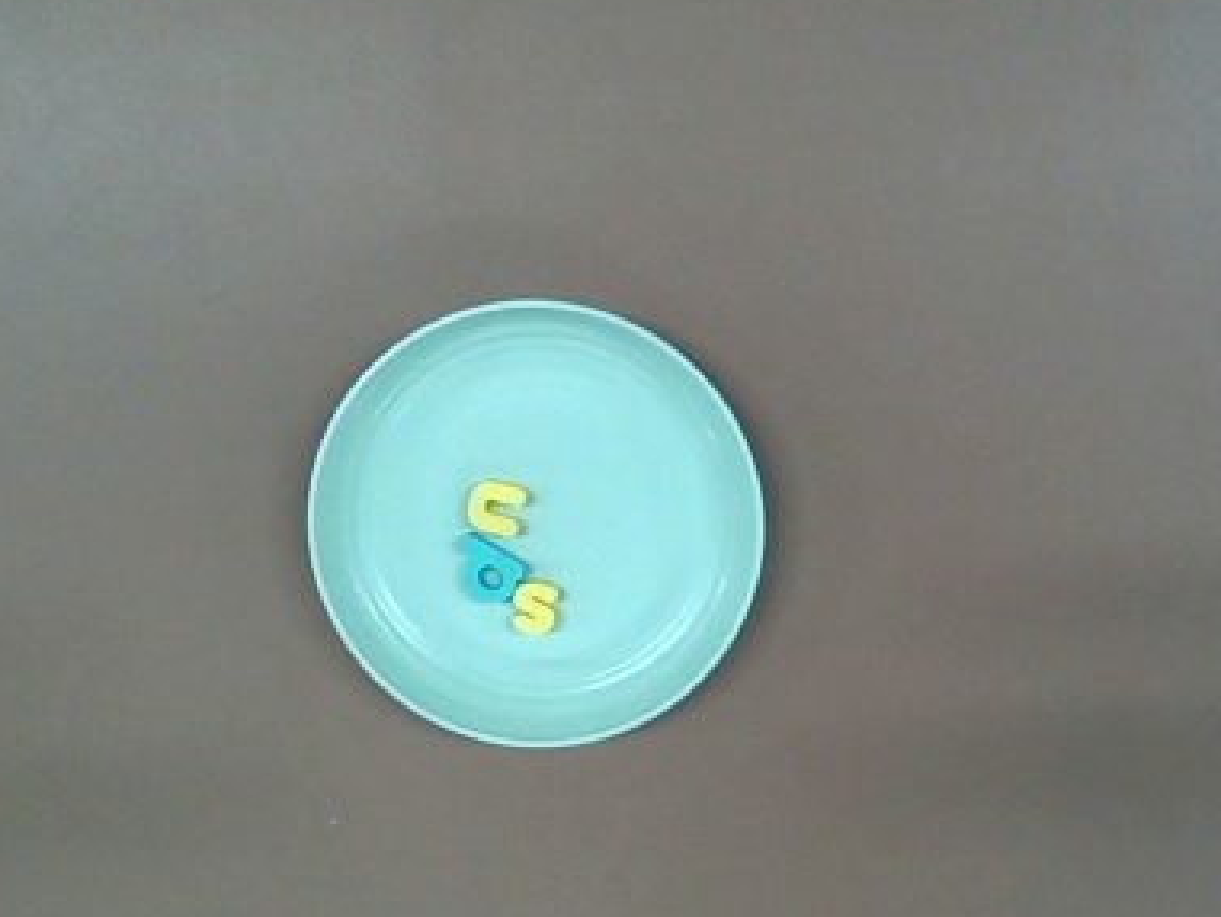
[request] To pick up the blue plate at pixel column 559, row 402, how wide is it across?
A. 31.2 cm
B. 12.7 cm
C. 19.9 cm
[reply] C
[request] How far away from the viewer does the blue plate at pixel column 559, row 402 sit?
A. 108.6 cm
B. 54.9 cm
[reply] B
